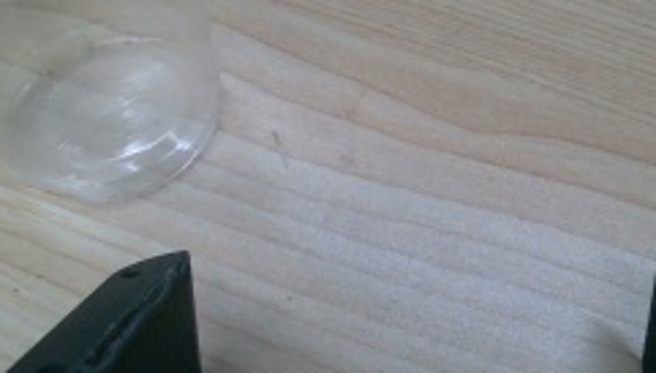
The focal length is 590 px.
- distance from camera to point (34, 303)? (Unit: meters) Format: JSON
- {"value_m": 0.110}
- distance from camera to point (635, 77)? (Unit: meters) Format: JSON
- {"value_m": 0.134}
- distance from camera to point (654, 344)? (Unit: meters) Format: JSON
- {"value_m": 0.085}
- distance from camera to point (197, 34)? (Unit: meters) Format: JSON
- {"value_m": 0.123}
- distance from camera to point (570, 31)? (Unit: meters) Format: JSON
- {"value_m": 0.144}
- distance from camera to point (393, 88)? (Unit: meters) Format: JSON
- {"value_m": 0.136}
